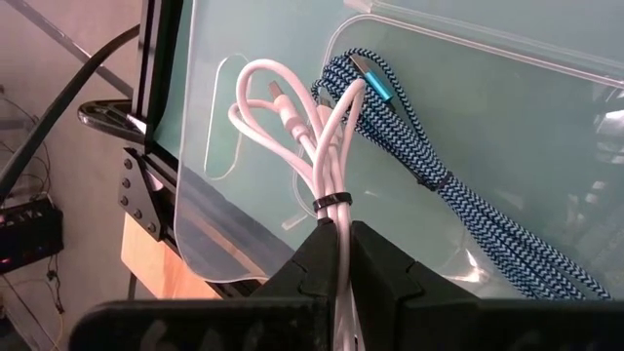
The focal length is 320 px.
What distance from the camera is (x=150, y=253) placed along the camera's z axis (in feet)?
1.01

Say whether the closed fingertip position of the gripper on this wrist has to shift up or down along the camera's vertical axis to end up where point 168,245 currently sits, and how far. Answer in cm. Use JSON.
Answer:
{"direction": "down", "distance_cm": 3.7}

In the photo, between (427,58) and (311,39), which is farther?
(311,39)

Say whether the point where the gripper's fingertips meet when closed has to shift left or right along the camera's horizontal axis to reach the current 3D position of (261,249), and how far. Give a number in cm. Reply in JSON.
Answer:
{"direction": "left", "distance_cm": 4.7}

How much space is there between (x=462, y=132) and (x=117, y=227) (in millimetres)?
2412

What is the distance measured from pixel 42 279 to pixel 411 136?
4068mm

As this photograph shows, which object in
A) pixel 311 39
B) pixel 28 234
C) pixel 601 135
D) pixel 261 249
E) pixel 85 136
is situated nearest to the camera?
pixel 601 135

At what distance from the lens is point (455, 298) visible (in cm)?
5.7

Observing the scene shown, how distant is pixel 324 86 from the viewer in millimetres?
155

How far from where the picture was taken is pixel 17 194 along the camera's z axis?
2.80 m

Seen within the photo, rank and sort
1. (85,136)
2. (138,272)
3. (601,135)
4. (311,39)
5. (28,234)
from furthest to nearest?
(28,234) > (85,136) > (138,272) > (311,39) > (601,135)

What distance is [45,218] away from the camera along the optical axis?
247.7 centimetres

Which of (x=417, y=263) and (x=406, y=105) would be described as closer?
(x=417, y=263)

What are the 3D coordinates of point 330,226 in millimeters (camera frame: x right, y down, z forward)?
(5, 15, 97)

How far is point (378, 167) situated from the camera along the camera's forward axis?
16.8 cm

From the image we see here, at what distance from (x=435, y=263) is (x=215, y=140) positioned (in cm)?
16.3

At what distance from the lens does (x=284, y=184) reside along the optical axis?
204mm

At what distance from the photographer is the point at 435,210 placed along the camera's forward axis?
0.16 meters

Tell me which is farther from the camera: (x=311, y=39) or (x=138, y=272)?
(x=138, y=272)

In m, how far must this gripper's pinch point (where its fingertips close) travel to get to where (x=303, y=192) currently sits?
0.09

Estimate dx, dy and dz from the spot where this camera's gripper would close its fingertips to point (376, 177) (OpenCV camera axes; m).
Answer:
(0.023, -0.019, 0.061)

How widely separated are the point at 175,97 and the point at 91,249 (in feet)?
9.12

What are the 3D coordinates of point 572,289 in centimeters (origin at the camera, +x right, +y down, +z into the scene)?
(10.4, 4.5, 12.6)

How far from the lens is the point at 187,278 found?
0.959ft

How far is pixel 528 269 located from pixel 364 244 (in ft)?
0.29

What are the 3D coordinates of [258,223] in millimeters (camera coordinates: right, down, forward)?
(-39, 32, 222)

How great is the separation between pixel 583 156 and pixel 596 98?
0.072ft
